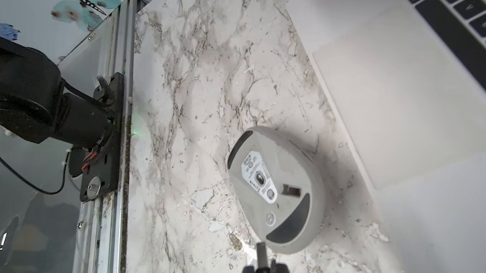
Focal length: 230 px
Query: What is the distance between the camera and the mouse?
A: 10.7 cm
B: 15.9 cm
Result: B
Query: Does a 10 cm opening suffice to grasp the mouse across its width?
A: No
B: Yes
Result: B
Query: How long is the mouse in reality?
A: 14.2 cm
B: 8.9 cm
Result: B
